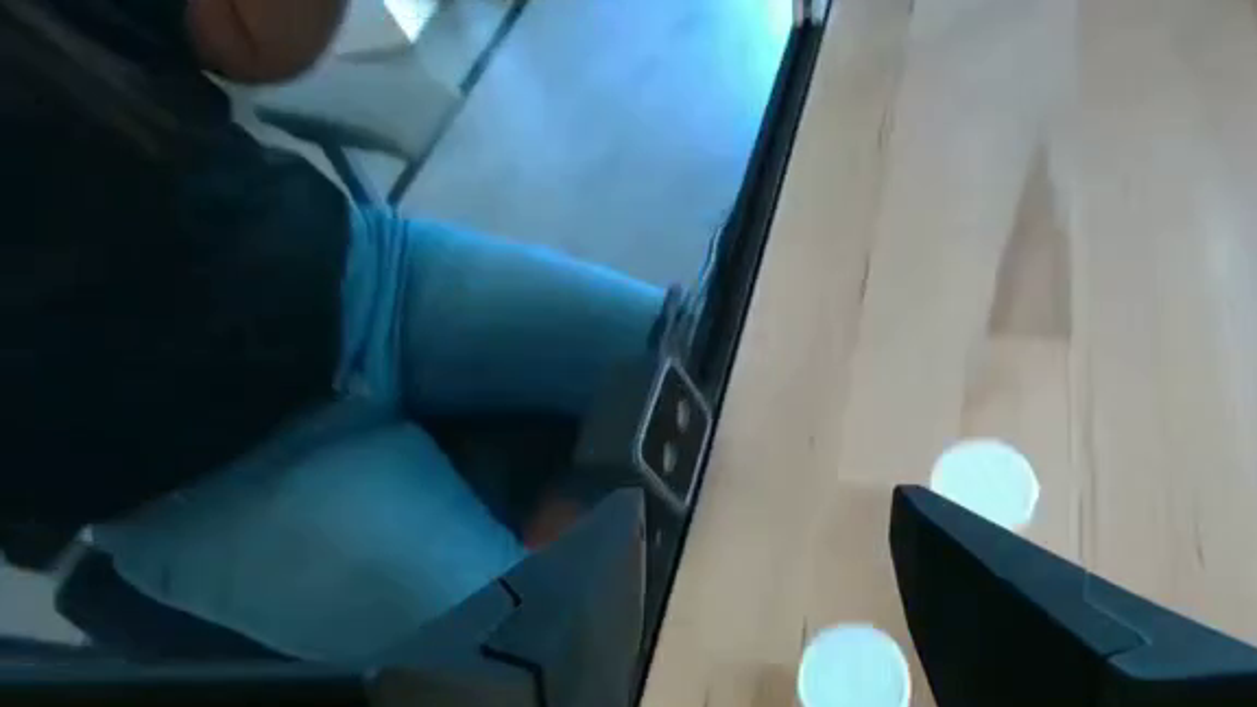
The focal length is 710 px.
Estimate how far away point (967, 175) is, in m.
0.328
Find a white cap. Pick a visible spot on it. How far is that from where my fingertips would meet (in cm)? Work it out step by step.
Where the fingertips would meet: at (780, 513), depth ≈ 10.9 cm
White cap: at (856, 675), depth ≈ 16.5 cm
Ahead = object depth − fingertip depth = 16.5 − 10.9 = 5.6 cm
Right of the fingertips ≈ 2.3 cm
Down from the fingertips ≈ 4.8 cm
Straight-line distance = √(ahead² + right² + down²) = √(5.6² + 2.3² + 4.8²) = 7.7 cm
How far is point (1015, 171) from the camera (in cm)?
32.2
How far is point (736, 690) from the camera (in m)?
0.231
